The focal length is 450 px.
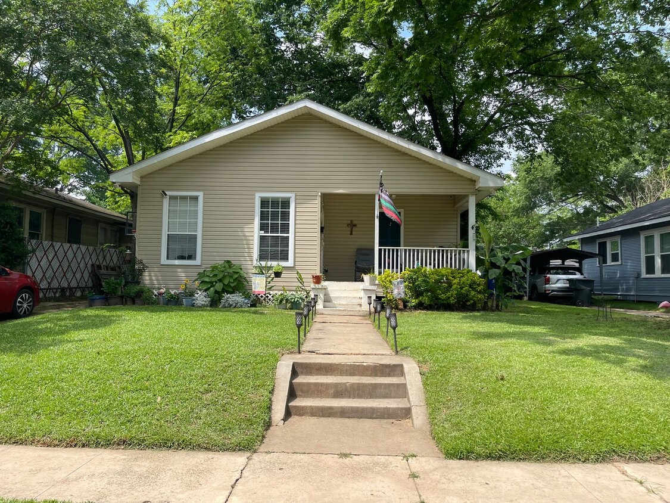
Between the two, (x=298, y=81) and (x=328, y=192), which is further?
(x=298, y=81)

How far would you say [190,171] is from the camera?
12.2 m

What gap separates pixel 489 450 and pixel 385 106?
12875 mm

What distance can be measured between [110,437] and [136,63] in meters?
10.6

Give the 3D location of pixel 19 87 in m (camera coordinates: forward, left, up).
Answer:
(10.69, 7.49, 3.88)

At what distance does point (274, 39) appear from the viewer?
68.2 ft

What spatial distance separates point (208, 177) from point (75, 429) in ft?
29.3

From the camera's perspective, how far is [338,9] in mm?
13547

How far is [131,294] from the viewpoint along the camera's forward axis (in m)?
11.1

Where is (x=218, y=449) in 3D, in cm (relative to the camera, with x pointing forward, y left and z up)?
(392, 102, -172)

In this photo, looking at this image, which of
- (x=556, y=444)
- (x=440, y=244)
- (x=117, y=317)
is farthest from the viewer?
(x=440, y=244)

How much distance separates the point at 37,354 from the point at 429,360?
4952mm

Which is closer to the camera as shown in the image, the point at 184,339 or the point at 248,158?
the point at 184,339

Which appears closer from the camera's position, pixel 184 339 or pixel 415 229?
pixel 184 339

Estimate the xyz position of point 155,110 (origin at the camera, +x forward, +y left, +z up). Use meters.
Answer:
(13.60, 5.42, 4.25)

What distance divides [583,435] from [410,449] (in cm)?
154

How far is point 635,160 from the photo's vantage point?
1639 cm

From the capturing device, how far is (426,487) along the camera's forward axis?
3326 millimetres

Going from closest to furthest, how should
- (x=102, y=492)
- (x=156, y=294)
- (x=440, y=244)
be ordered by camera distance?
(x=102, y=492), (x=156, y=294), (x=440, y=244)

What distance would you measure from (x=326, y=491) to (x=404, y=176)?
384 inches

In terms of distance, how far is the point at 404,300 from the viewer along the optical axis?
440 inches

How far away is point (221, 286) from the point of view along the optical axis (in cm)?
1122

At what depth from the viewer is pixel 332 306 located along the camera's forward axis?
11703 millimetres
